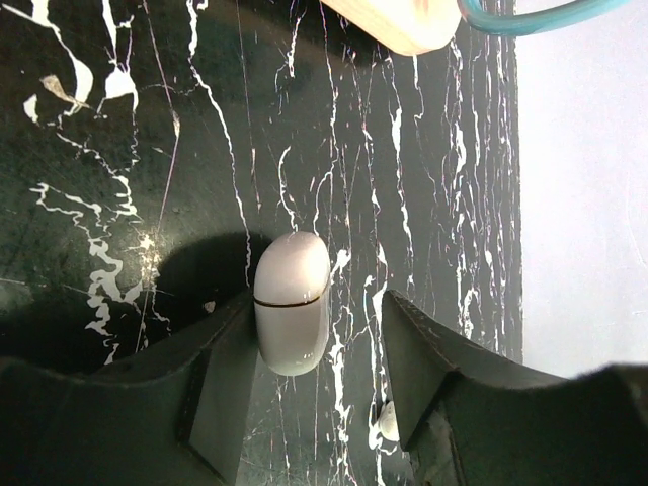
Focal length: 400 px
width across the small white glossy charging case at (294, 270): 3 centimeters
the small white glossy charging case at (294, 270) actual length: 5 centimeters
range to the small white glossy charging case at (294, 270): 13 centimeters
